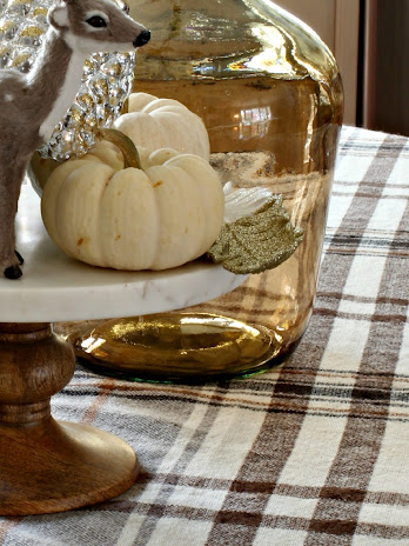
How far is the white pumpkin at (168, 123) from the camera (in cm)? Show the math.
Endpoints: (114, 123), (209, 145)
Real size ≈ 5.9 cm
Size in the image = √((209 − 114)² + (145 − 123)²) = 98 px
Focal length ≈ 2390 px
Distance = focal length × real size ÷ size in the image = 2390 × 5.9 ÷ 98 = 143.9 cm
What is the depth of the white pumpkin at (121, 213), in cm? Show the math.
Endpoints: (40, 205), (224, 205)
Real size ≈ 10.2 cm
Size in the image = 224 − 40 = 184 px
Distance = focal length × real size ÷ size in the image = 2390 × 10.2 ÷ 184 = 132.5 cm
